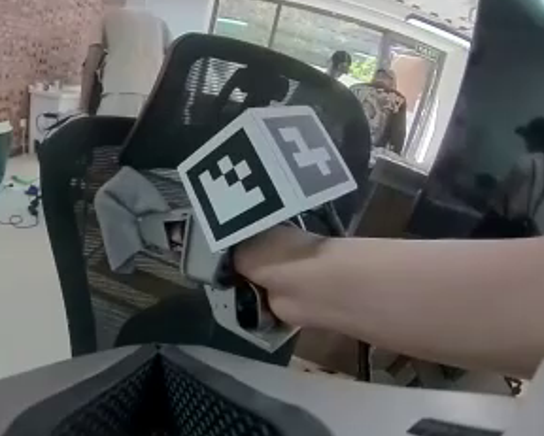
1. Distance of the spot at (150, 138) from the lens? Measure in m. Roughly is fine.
About 0.24 metres.
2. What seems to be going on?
A person seems to be holding a hand-held device with a marker cube on it in front of a chair.
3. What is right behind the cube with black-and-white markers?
A black mesh chair
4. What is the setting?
It is an indoor room that looks like an office or workspace, with a brick wall and large windows.
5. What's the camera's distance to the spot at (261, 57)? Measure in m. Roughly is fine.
About 0.27 metres.
